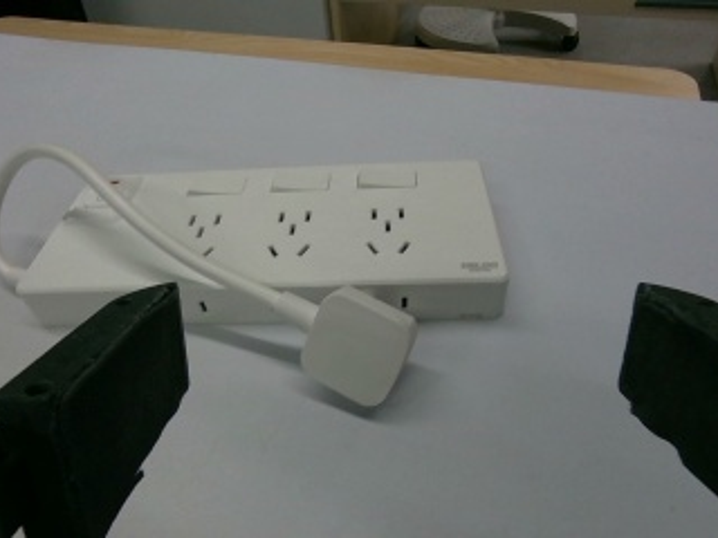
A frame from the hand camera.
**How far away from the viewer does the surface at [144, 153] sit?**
About 12.9in.

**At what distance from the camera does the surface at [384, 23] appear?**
69.9in, roughly.

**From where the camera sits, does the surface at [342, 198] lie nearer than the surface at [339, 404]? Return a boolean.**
False

